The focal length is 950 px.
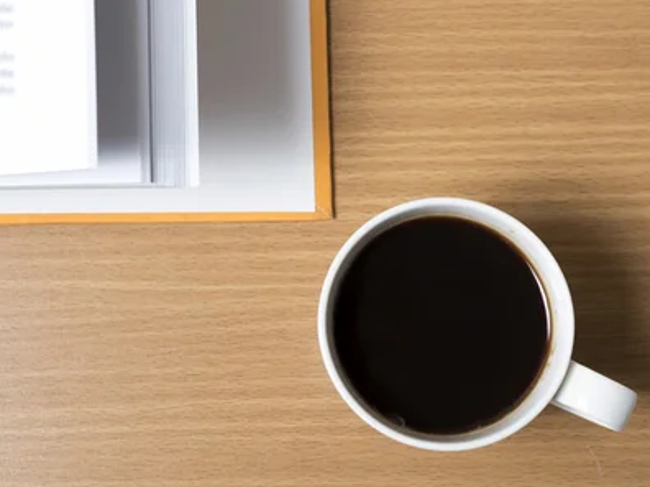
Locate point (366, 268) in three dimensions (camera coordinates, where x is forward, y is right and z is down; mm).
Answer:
(433, 19, 11)

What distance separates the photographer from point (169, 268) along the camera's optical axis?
0.47m

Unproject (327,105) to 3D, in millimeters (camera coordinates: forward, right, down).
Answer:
(461, 1, -67)

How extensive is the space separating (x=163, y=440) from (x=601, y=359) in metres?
0.22

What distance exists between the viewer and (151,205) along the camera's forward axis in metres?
0.46

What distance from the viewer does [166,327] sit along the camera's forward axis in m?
0.46

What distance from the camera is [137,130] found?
1.31ft

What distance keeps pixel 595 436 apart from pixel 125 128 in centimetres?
26

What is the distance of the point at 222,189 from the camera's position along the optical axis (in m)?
0.47

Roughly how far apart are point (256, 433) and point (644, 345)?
7.5 inches

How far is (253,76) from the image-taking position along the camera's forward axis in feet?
1.51

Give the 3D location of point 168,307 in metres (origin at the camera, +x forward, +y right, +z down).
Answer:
(0.46, -0.08, 0.03)

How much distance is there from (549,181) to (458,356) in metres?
0.10

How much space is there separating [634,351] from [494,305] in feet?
0.25

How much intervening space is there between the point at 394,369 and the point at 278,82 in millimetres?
149

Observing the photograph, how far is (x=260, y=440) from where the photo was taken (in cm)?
46

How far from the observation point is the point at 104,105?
400mm

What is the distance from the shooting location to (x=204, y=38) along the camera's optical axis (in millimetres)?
460
